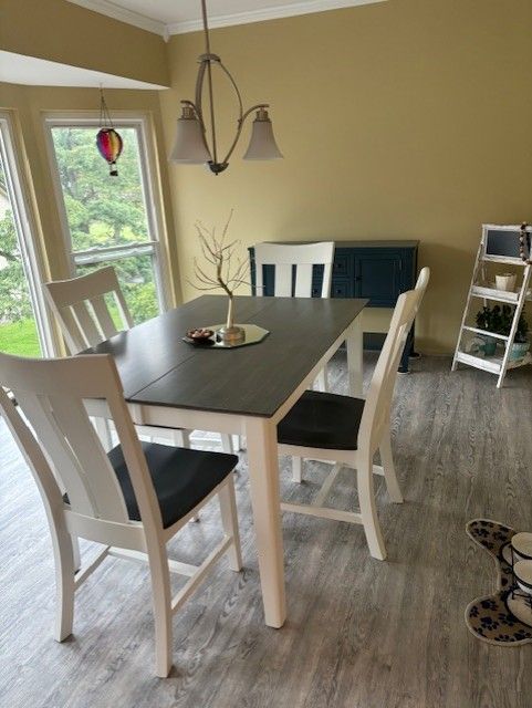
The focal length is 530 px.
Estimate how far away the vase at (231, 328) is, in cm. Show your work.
Edges: (229, 296), (244, 341)
True size ≈ 18.7 cm
Size in the image = √((244 - 229)² + (341 - 296)²) = 47 px
Depth = focal length · true size / size in the image = 530 · 18.7 / 47 = 210.9 cm
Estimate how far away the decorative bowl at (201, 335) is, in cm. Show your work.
Edges: (186, 335), (214, 334)
True size ≈ 11.2 cm
Size in the image = √((214 - 186)² + (335 - 334)²) = 28 px
Depth = focal length · true size / size in the image = 530 · 11.2 / 28 = 212.0 cm
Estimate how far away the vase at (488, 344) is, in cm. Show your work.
Edges: (487, 336), (487, 356)
True size ≈ 14.1 cm
Size in the image = 356 - 336 = 20 px
Depth = focal length · true size / size in the image = 530 · 14.1 / 20 = 373.6 cm
